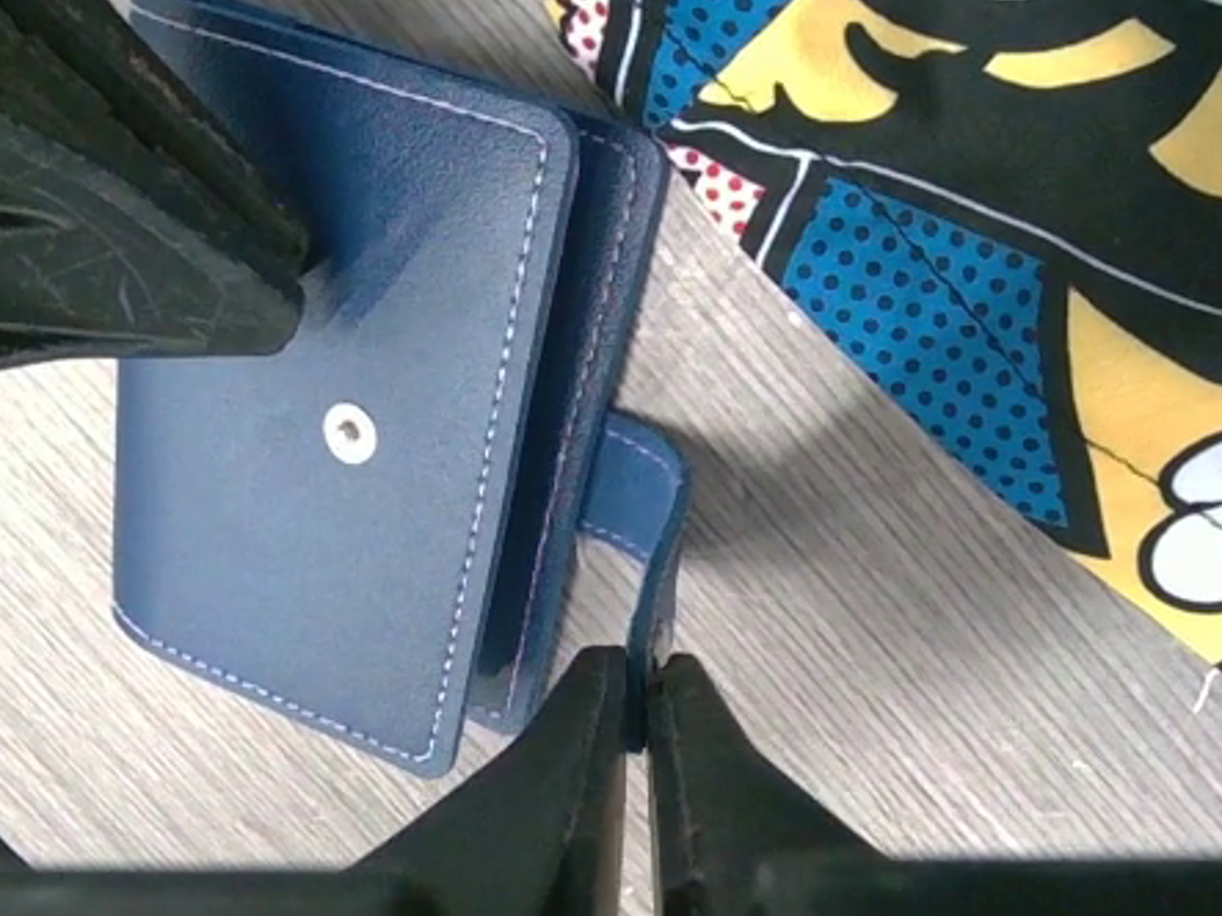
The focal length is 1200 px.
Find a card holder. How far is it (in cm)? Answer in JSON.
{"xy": [373, 473], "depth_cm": 17.2}
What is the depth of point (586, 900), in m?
0.081
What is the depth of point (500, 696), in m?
0.192
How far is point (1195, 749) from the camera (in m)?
0.172
